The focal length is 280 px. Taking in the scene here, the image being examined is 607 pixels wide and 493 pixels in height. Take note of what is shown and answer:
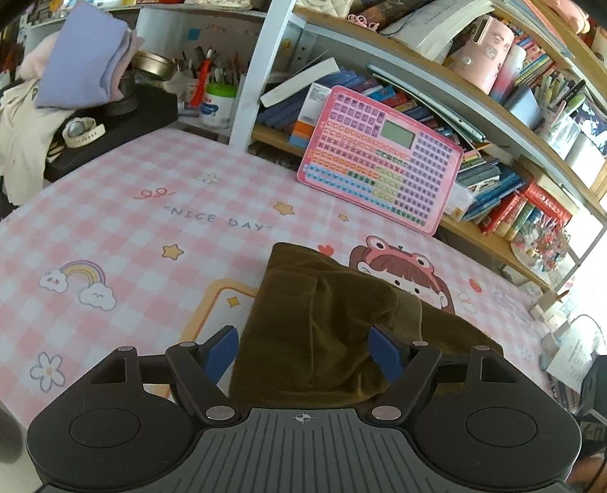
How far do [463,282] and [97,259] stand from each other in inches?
23.31

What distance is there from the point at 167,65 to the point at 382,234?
644 mm

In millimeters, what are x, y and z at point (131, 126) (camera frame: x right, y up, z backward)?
(-341, 267, -435)

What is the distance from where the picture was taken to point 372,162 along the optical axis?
52.1 cm

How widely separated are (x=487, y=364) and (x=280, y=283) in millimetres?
198

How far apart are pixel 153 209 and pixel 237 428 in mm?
362

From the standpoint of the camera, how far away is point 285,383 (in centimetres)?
19.1

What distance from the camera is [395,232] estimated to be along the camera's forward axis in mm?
526

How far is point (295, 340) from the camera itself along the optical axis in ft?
0.684

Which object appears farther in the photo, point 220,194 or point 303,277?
point 220,194

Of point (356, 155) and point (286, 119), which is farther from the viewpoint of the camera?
point (286, 119)

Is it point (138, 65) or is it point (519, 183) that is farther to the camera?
point (519, 183)

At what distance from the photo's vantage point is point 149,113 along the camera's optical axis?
0.474 metres

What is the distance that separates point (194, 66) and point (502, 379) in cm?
88.5

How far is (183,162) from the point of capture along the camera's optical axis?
0.456 meters

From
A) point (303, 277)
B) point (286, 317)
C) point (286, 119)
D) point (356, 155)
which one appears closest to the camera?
point (286, 317)

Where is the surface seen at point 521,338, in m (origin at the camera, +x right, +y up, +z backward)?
(0.432, -0.153, -0.430)

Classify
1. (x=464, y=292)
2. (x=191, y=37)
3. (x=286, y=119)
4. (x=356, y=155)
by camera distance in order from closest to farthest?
1. (x=464, y=292)
2. (x=356, y=155)
3. (x=286, y=119)
4. (x=191, y=37)

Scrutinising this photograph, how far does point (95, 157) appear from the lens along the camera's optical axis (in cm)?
38.0

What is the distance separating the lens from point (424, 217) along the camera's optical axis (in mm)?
552

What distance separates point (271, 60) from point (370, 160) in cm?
27.9

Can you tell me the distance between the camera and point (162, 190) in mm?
379

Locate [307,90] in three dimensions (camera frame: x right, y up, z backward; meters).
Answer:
(0.007, 0.358, -0.517)
